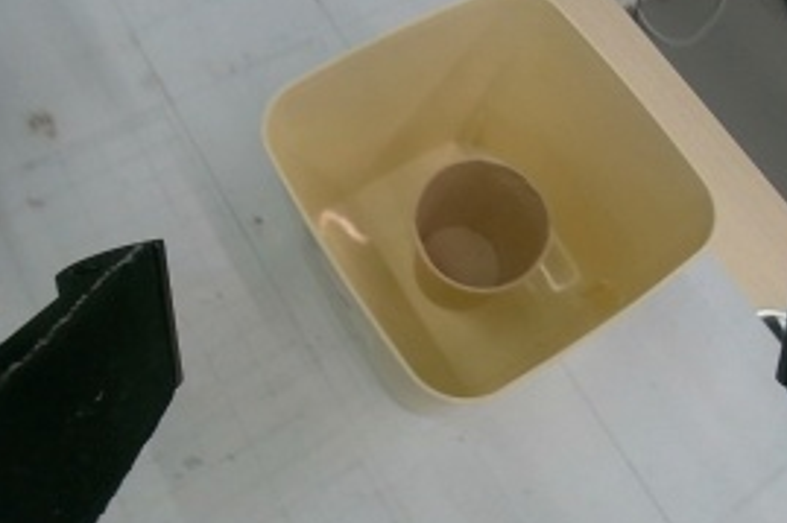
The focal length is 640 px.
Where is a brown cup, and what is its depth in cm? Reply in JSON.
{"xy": [484, 229], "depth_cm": 39.8}
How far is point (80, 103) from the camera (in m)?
0.41
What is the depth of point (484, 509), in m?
0.35
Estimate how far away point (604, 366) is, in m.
0.39
